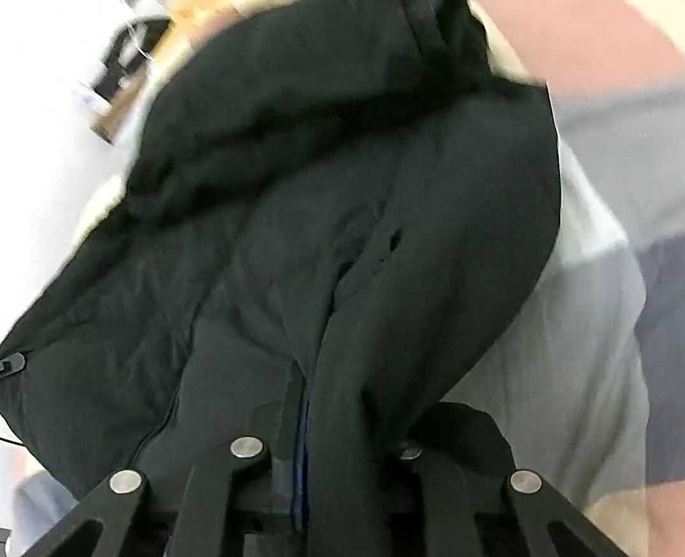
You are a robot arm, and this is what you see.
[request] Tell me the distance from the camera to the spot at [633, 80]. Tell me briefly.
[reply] The depth is 25.0 centimetres.
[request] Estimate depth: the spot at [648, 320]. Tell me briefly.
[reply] The depth is 19.0 centimetres.
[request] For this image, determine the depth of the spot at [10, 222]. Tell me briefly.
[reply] Maybe 101.5 centimetres.
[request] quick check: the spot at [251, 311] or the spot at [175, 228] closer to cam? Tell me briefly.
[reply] It's the spot at [251, 311].
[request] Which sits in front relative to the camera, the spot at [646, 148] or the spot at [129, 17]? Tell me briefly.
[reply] The spot at [646, 148] is closer.
